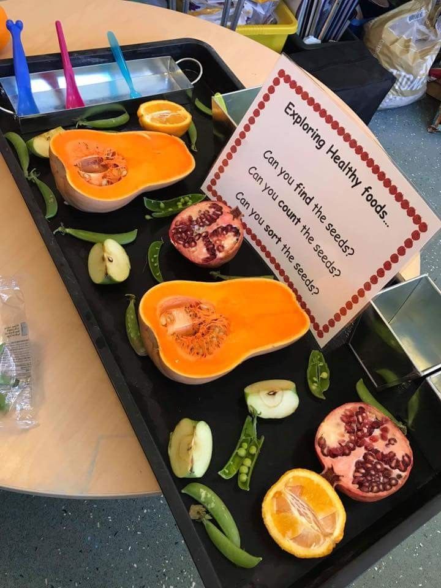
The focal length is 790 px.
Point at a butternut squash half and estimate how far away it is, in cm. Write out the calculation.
Position in the image: (216, 325)
Opposite edges: (141, 336), (304, 313)
Size in the image = √((304 − 141)² + (336 − 313)²) = 165 px
Real size ≈ 16.9 cm
Depth = focal length × real size / size in the image = 790 × 16.9 / 165 = 80.9 cm
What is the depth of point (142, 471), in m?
0.784
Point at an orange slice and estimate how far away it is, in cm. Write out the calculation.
Position in the image: (304, 514)
Opposite edges: (283, 474), (326, 555)
Size in the image = √((326 − 283)² + (555 − 474)²) = 92 px
Real size ≈ 8.5 cm
Depth = focal length × real size / size in the image = 790 × 8.5 / 92 = 73.0 cm
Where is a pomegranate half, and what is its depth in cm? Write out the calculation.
Position in the image: (363, 452)
Opposite edges: (329, 413), (396, 490)
Size in the image = √((396 − 329)² + (490 − 413)²) = 102 px
Real size ≈ 9.9 cm
Depth = focal length × real size / size in the image = 790 × 9.9 / 102 = 76.7 cm
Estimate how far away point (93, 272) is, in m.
0.855
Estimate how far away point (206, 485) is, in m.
0.752
